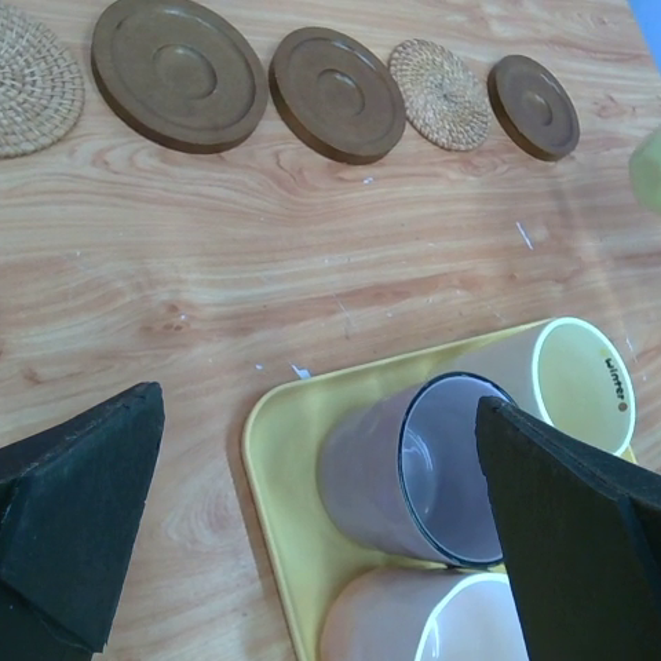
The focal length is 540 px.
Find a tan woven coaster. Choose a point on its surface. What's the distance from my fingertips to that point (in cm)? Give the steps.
Where the fingertips would meet: pixel (317, 402), depth: about 14.9 cm
Tan woven coaster: pixel (446, 102), depth: about 45.1 cm
Ahead = object depth - fingertip depth = 45.1 - 14.9 = 30.2 cm
Right of the fingertips: about 10.8 cm
Down from the fingertips: about -21.5 cm
Total distance = sqrt(ahead^2 + right^2 + down^2) = sqrt(30.2^2 + 10.8^2 + (-21.5)^2) = 38.6 cm
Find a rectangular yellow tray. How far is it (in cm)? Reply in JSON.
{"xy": [291, 420], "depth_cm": 30.6}
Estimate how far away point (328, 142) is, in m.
0.369
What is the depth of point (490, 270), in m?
0.424
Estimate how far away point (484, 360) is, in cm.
31.1
